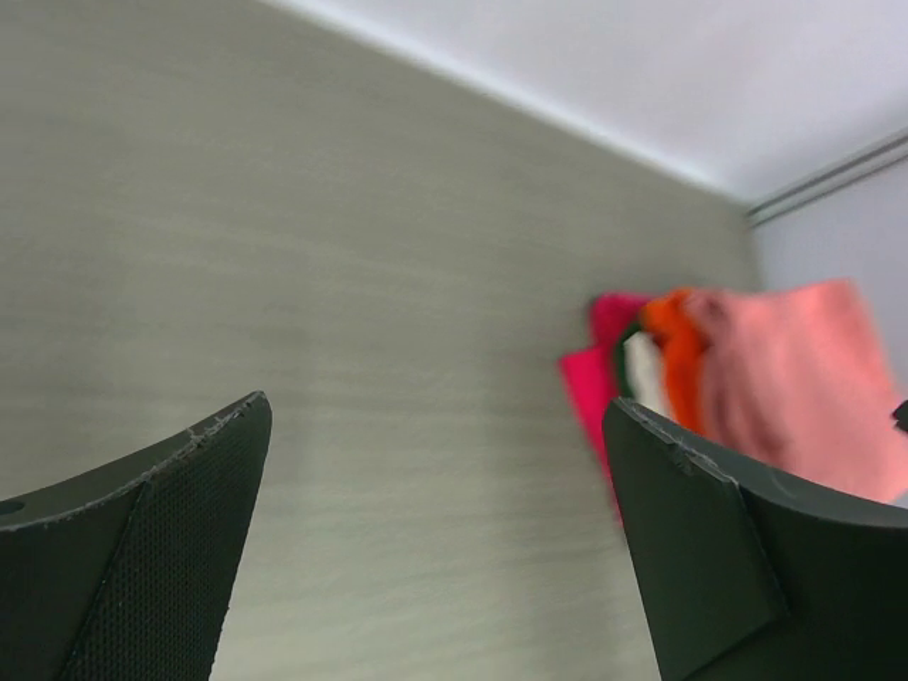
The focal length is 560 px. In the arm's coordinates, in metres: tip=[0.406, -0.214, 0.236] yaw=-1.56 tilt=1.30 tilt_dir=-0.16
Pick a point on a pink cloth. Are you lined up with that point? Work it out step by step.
Pink cloth: pixel (799, 393)
Going straight down, the gripper lands at: (248, 494)
Error right in the picture ≈ 0.375 m
Error up in the picture ≈ 0.084 m
Picture right, in the arm's axes = (cos(yaw), sin(yaw)) = (cos(-1.56), sin(-1.56)) = (0.011, -1.000)
Picture up, in the arm's axes = (-sin(yaw), cos(yaw)) = (1.000, 0.011)
Move = error right × picture right + error up × picture up = 0.375 × (0.011, -1.000) + 0.084 × (1.000, 0.011) = (0.088, -0.374) m
Goal = tip + move = (0.406, -0.214) + (0.088, -0.374) = (0.494, -0.588) m
Length of the move = √(0.088² + (-0.374)²) = 0.384 m
Lined up (within 0.02 m)? 0.384 ≥ 0.02, so no
